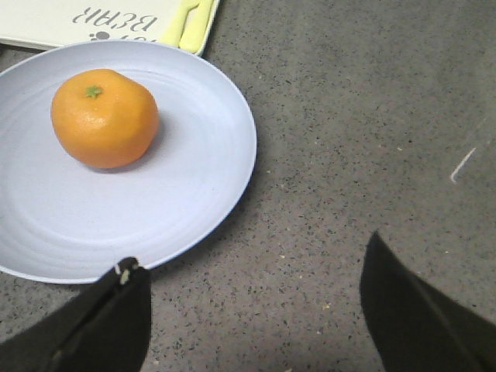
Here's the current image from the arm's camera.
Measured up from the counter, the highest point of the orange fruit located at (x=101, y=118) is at 0.06 m.
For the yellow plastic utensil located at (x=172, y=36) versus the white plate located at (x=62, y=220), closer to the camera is the white plate.
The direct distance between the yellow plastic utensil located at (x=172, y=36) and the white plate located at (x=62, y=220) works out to 0.22 m.
